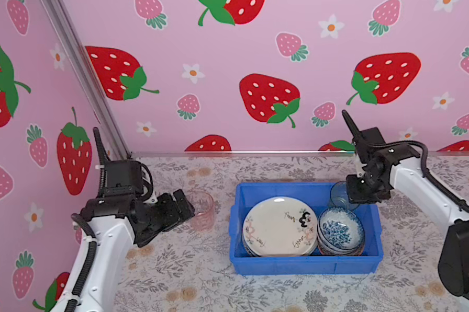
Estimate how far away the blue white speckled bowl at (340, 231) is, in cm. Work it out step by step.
True size ≈ 12.1 cm
Edge pixels: (315, 231), (365, 231)
Apparent size = 365 − 315 = 50 px
Focal length ≈ 380 px
Distance from the camera = focal length × true size ÷ apparent size = 380 × 12.1 ÷ 50 = 92.0 cm
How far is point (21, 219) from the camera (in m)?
0.808
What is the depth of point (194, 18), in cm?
93.8
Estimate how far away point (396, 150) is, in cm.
75.0
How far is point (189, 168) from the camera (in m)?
1.208
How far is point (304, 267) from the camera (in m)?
0.979
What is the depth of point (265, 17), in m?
0.937
